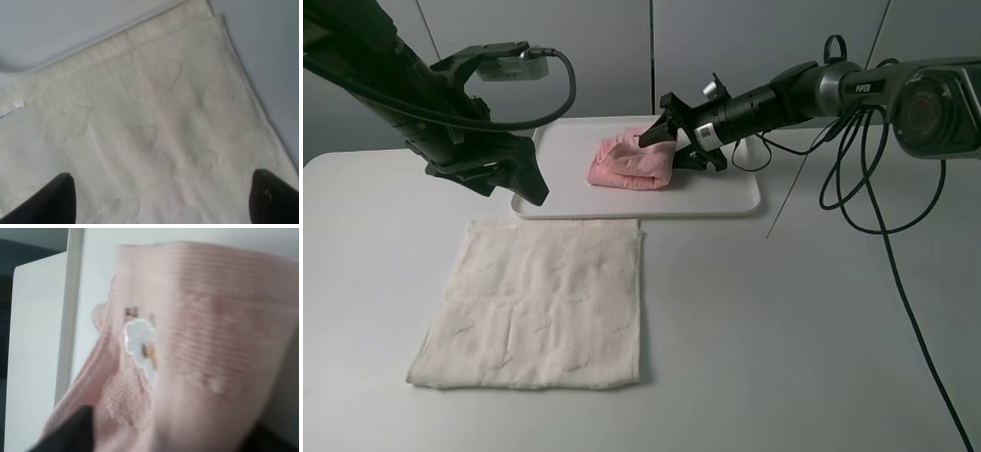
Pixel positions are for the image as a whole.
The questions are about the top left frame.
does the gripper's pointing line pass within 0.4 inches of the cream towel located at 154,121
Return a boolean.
False
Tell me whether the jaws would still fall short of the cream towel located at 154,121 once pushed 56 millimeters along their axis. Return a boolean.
True
